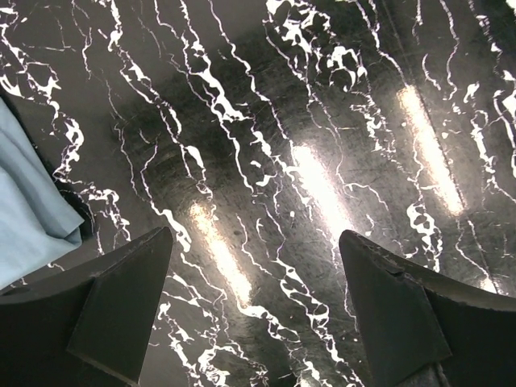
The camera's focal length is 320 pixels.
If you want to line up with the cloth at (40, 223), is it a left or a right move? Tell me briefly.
Left for the cloth at (40, 223).
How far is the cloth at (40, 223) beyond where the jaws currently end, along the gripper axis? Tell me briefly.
Something like 9.3 cm.
